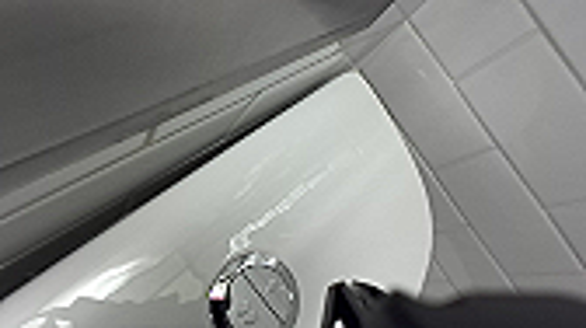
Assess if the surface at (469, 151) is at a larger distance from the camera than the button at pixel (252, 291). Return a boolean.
True

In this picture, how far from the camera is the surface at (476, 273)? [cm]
Somewhere near 38.4 centimetres.

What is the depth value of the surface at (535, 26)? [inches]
The surface at (535, 26) sits about 9.5 inches away.

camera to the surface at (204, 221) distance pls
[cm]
19.8 centimetres.

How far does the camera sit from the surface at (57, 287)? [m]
0.161 metres.

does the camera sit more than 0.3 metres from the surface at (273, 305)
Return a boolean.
False

